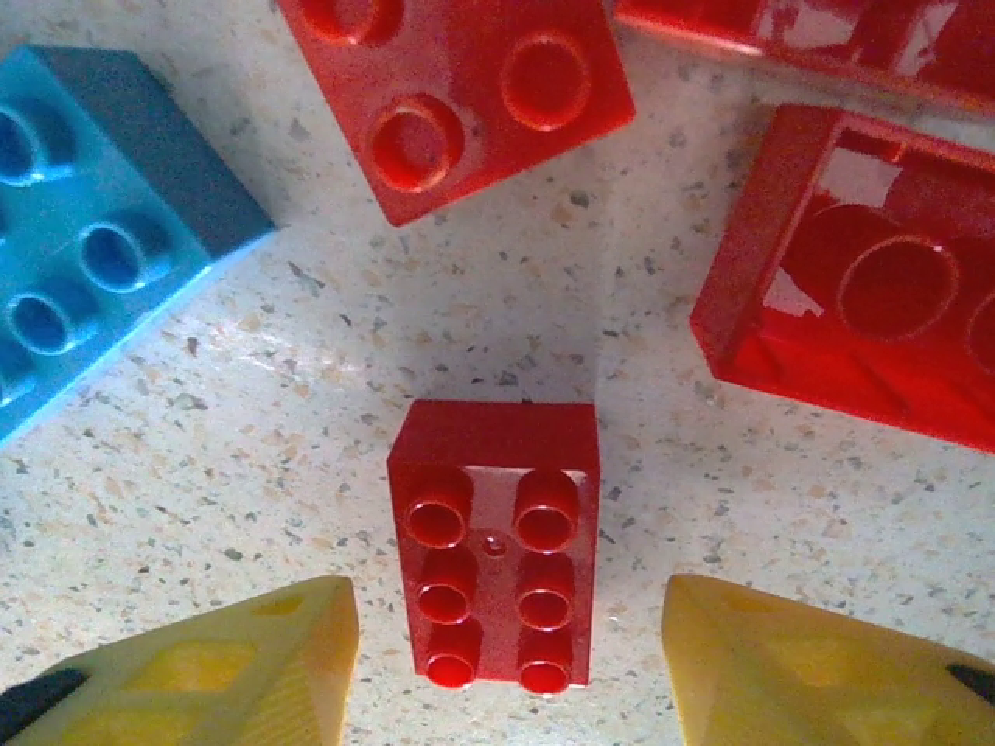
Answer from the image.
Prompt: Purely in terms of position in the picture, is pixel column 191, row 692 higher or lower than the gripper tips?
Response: lower

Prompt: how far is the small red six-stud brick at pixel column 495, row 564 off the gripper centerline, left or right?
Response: left: 2 mm

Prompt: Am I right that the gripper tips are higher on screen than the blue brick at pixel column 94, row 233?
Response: no

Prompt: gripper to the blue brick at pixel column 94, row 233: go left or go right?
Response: left

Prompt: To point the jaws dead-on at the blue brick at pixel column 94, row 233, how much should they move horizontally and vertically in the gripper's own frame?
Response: left: 51 mm, up: 55 mm

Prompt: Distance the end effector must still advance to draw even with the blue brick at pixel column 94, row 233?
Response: about 6 mm

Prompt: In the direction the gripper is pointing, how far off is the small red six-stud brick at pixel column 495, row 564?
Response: about 5 mm

